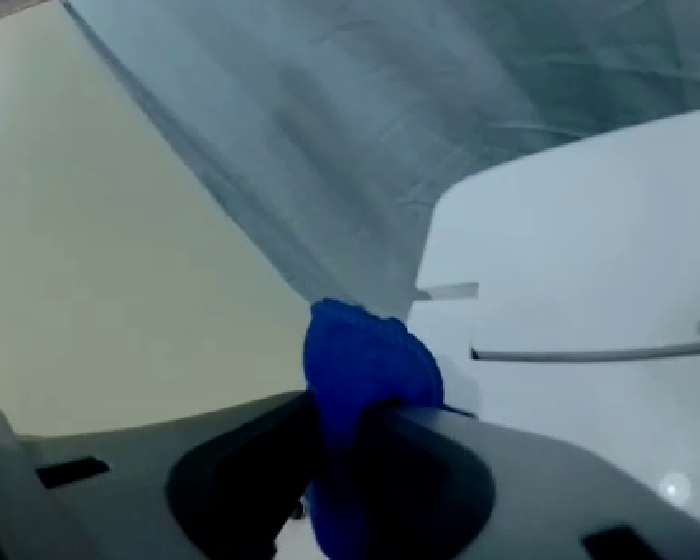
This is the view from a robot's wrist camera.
the spot at pixel [267, 112] camera depth ... 15.3 in
the spot at pixel [333, 343] camera depth ... 4.2 in
the spot at pixel [340, 157] camera depth ... 15.9 in
the spot at pixel [443, 177] camera depth ... 13.5 in
